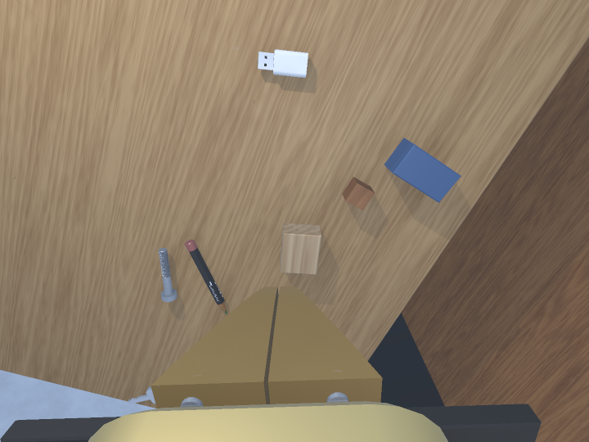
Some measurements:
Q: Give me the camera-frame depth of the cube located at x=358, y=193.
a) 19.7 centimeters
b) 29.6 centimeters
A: b
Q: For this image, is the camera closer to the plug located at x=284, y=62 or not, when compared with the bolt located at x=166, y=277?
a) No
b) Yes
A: b
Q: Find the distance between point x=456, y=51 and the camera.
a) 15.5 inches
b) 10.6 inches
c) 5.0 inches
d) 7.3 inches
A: b
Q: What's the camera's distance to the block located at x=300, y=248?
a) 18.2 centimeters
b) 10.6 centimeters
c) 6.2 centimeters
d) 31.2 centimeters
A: d
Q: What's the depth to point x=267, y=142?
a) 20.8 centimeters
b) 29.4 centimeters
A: b
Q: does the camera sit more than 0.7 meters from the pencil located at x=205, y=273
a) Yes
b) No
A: b
